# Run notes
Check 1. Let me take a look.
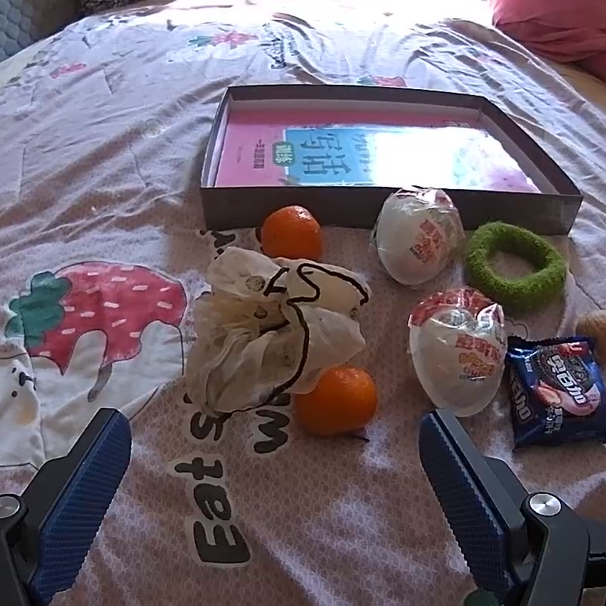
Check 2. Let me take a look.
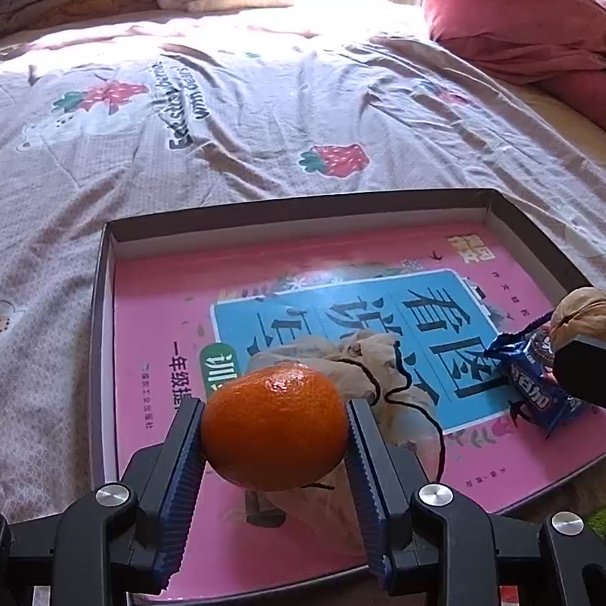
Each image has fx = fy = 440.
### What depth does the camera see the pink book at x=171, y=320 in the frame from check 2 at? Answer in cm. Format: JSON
{"answer_cm": 25.0}

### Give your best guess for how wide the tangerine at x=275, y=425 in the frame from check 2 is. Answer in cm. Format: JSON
{"answer_cm": 3.7}

